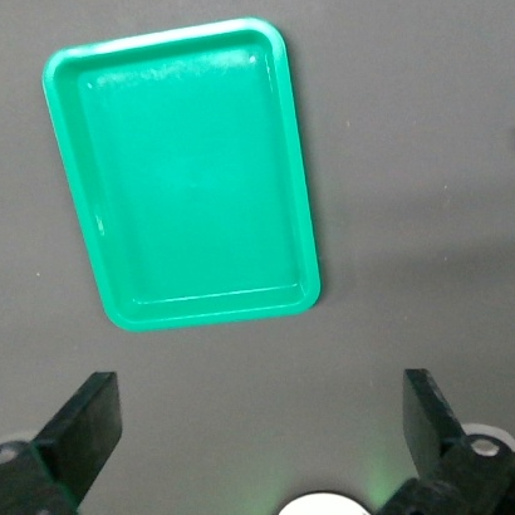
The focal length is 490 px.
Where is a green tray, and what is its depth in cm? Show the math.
Location: (173, 122)
Endpoints: (159, 33), (202, 323)
Apparent span = √((202 - 159)² + (323 - 33)²) = 293 px
True span ≈ 33.0 cm
Depth = focal length · true span / apparent span = 490 · 33.0 / 293 = 55.2 cm
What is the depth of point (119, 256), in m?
0.588
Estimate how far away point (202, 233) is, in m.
0.584
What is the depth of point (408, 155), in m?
0.547
